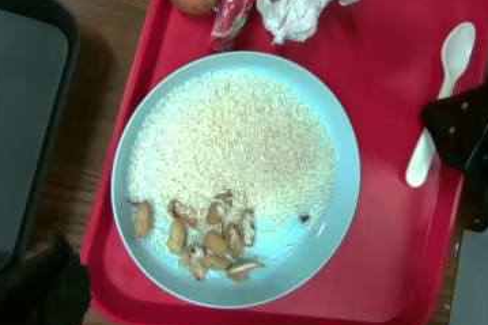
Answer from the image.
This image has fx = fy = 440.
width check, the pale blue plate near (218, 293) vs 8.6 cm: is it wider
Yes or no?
Yes.

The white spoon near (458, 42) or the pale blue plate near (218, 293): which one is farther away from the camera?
Farther: the white spoon

